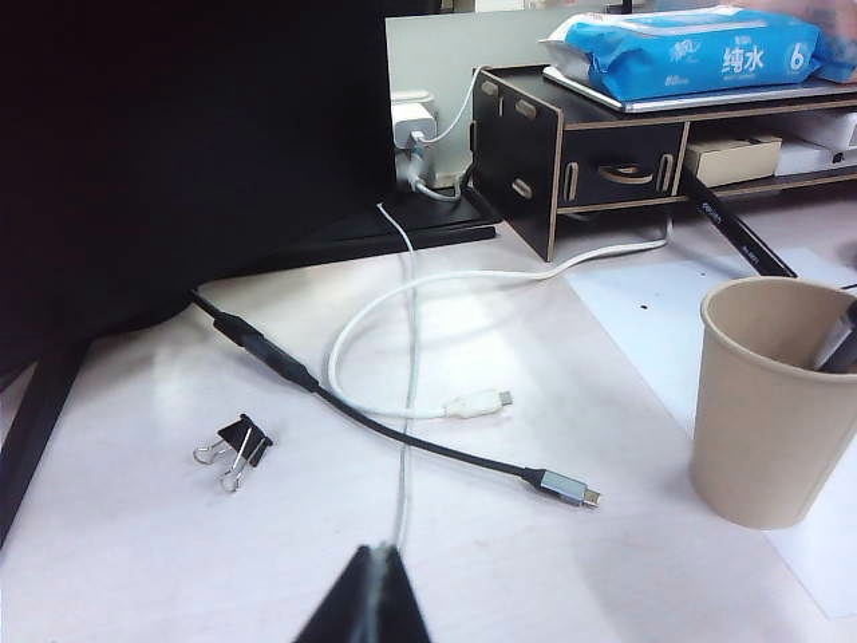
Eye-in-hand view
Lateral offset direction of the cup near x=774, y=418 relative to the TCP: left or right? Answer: right
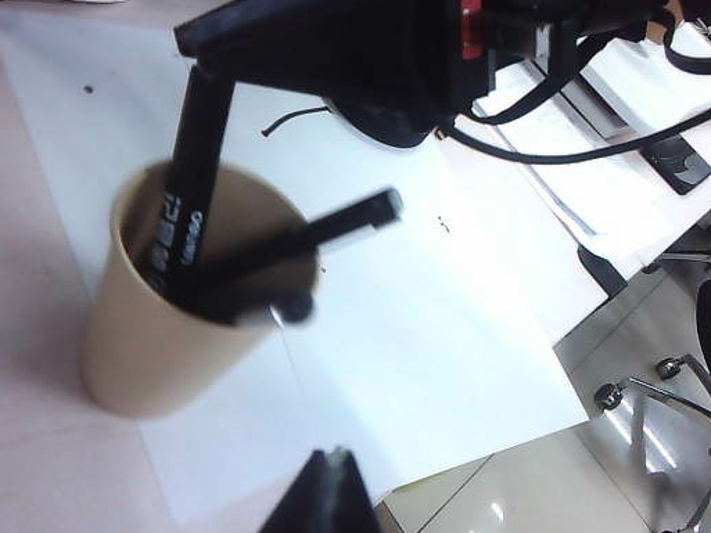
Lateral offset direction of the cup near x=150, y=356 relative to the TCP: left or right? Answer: left
